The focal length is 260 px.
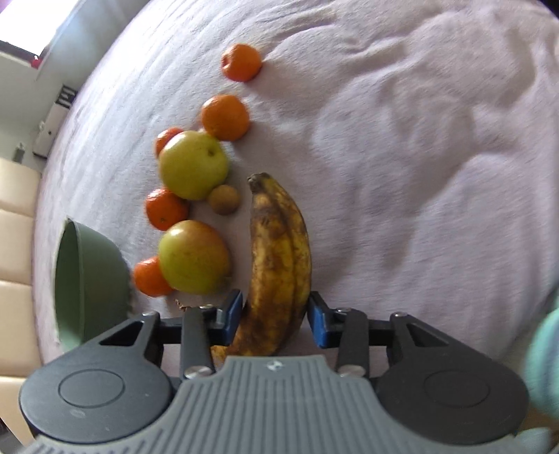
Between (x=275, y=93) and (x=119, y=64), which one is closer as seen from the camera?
(x=275, y=93)

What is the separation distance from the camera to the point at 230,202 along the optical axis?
0.21m

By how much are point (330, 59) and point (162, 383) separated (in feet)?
0.82

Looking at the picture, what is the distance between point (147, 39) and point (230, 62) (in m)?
0.57

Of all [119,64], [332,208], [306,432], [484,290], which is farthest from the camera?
[119,64]

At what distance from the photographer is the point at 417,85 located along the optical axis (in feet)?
0.50

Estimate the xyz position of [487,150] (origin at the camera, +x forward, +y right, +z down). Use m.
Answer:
(0.125, 0.141, -0.057)

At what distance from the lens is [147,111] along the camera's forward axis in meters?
0.36

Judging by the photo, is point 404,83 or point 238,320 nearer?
point 238,320

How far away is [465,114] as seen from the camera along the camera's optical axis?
5.23 inches

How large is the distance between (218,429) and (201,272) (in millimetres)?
157

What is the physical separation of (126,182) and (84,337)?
236 millimetres

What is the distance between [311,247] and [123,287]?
0.23 meters

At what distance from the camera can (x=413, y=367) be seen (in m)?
0.06

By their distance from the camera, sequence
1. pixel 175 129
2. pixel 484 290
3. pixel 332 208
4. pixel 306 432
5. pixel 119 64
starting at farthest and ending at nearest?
1. pixel 119 64
2. pixel 175 129
3. pixel 332 208
4. pixel 484 290
5. pixel 306 432

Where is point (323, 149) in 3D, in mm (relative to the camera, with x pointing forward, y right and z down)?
(186, 36, -64)

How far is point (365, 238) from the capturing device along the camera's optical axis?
16.2cm

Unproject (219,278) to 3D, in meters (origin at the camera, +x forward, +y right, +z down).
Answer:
(0.196, -0.043, 0.032)

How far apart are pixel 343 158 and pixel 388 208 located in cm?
4.8

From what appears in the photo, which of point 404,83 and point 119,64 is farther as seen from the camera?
point 119,64

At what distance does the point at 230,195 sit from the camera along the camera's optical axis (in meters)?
0.21

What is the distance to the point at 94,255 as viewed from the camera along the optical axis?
24.5 cm

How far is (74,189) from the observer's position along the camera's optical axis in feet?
1.79
